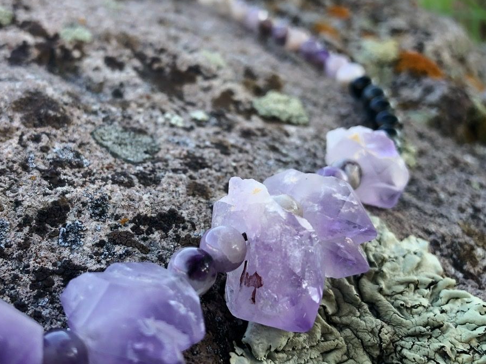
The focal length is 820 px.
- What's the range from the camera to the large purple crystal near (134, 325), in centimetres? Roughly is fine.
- 12 centimetres
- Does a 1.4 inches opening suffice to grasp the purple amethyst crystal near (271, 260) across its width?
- yep
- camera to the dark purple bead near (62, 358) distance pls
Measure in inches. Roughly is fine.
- 5 inches
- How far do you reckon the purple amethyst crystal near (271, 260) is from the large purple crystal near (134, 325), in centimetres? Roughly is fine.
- 3 centimetres
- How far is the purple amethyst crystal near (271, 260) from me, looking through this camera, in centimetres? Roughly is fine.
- 13 centimetres
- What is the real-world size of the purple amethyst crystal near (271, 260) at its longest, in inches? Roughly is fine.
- 1 inch
